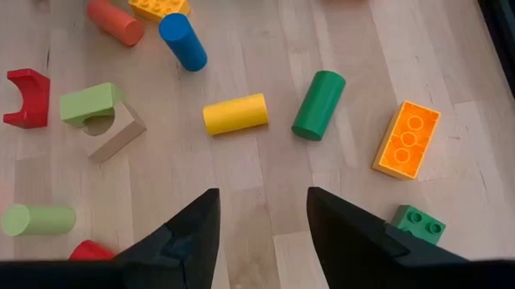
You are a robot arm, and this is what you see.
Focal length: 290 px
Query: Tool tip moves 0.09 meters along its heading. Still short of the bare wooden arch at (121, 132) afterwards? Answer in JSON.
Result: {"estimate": true}
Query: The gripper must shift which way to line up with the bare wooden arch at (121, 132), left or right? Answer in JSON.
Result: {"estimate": "left"}
